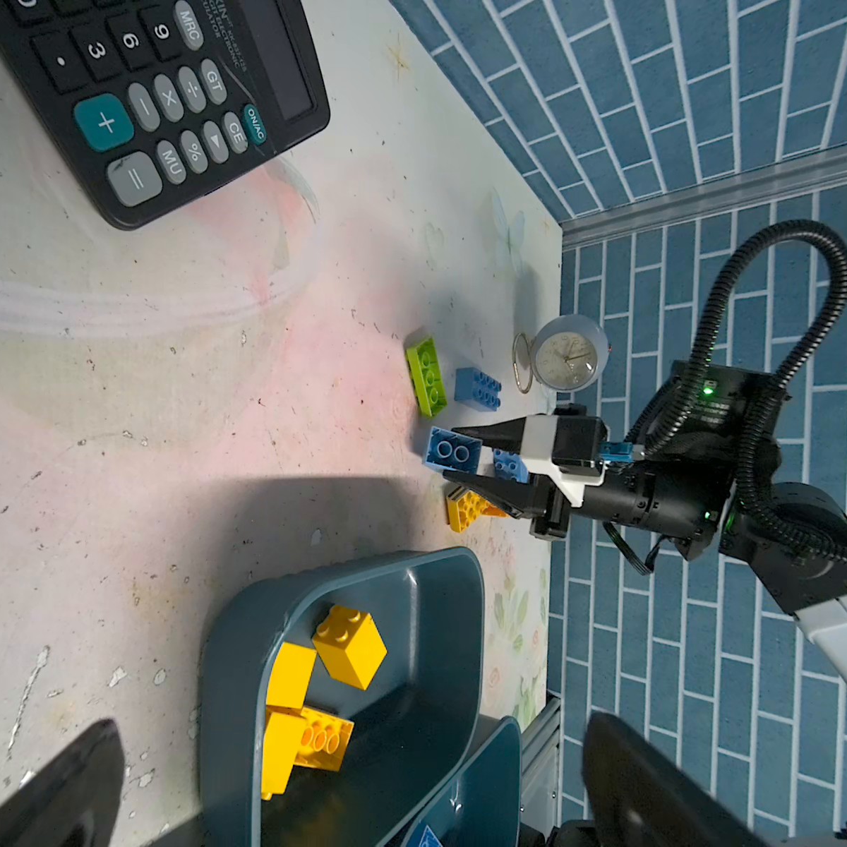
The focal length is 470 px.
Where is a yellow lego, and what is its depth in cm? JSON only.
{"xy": [348, 639], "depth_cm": 32.0}
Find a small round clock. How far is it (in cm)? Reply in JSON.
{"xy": [564, 357], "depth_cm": 60.1}
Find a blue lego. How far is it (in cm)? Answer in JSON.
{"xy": [451, 451], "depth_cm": 39.8}
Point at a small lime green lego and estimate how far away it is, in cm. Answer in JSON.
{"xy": [423, 363], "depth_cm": 41.9}
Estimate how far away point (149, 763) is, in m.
0.248
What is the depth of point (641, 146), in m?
0.613
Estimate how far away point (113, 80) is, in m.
0.202
